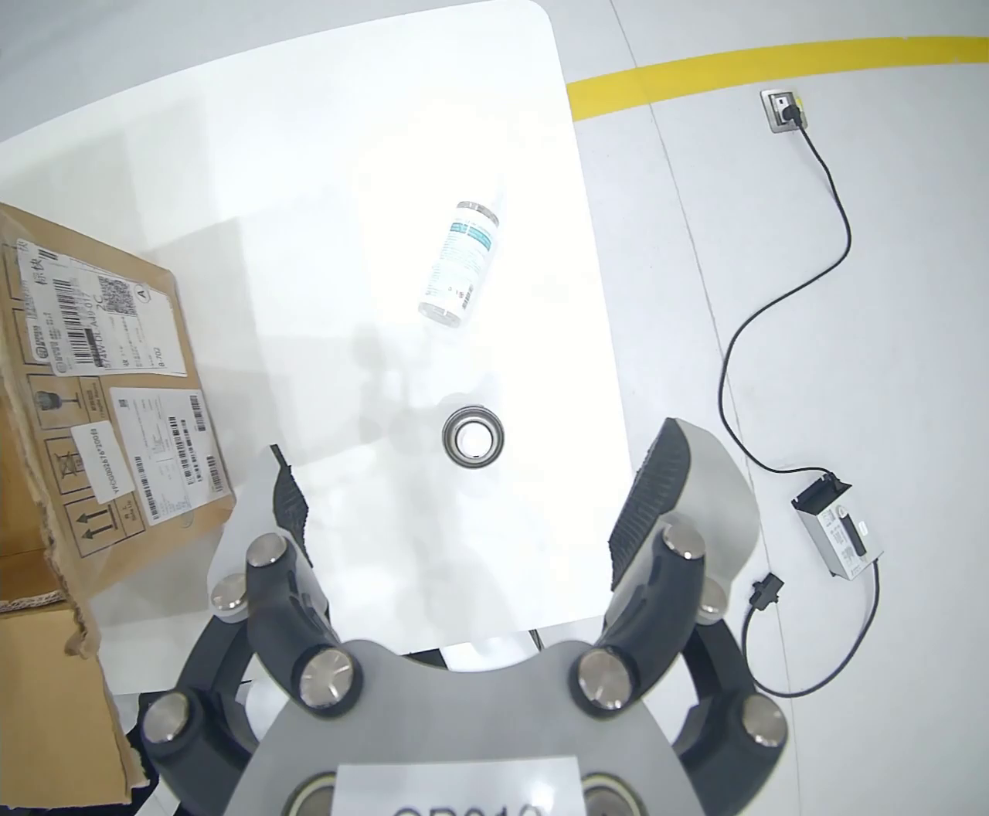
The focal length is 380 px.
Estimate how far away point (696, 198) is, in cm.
95.4
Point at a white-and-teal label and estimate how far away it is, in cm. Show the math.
Pixel: (458, 263)
Endpoints: (442, 309), (482, 212)
Size in pixels = √((482 - 442)² + (309 - 212)²) = 105 px
Actual size ≈ 8.8 cm
Distance from the camera = focal length × actual size / size in pixels = 380 × 8.8 / 105 = 31.8 cm
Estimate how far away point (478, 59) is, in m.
0.332
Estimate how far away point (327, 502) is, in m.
0.347
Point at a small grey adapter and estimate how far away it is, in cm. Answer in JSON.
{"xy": [837, 532], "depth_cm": 90.9}
